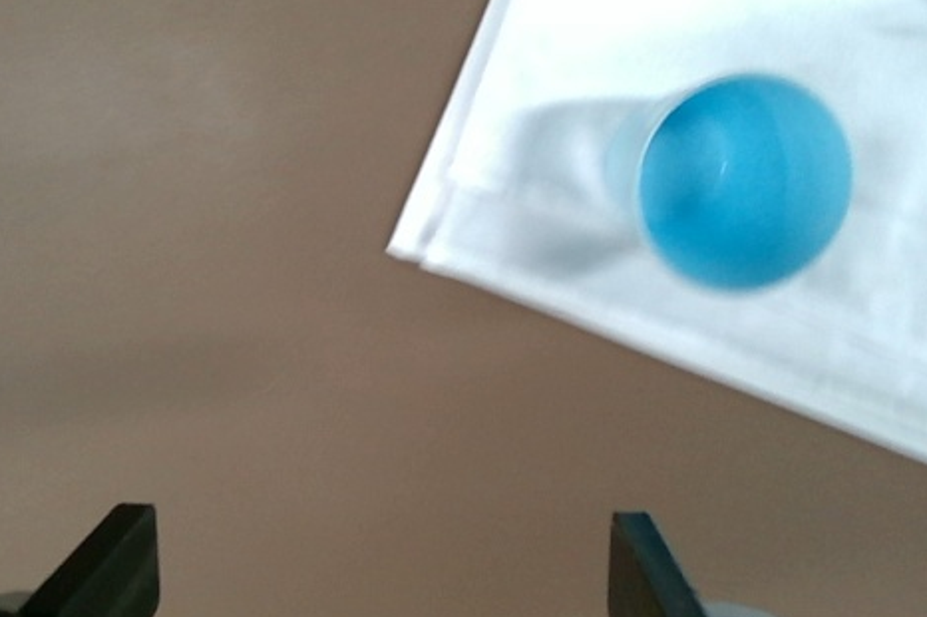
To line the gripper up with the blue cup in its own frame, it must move 0.077 m up.
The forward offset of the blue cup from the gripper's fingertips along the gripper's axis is 0.177 m.
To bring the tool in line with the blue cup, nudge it right.
